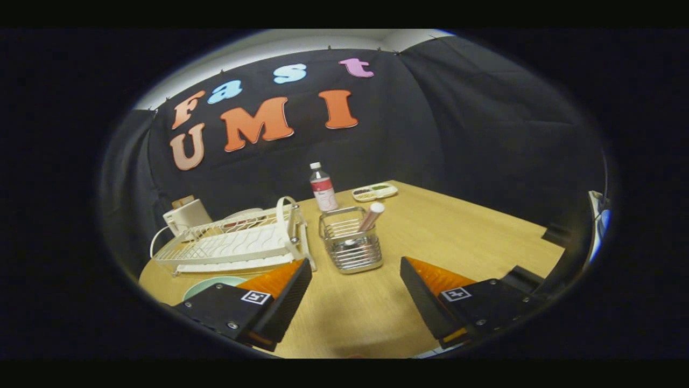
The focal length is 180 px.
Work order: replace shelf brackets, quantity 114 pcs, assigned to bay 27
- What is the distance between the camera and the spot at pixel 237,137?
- 67.5 centimeters.
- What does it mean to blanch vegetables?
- Boil briefly, then cool in ice water
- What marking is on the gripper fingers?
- Black and white square markers
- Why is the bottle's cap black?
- It isn't; the cap is white.
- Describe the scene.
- A fisheye view shows a light wooden table in front of dark curtains with colourful letters on them. On the table are a white dish rack, a metal wire basket and a bottle with a reddish label. Two orange and black gripper fingers reach in from the bottom.
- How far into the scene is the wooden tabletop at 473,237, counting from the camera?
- 28.3 centimeters.
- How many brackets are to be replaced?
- 114 pcs
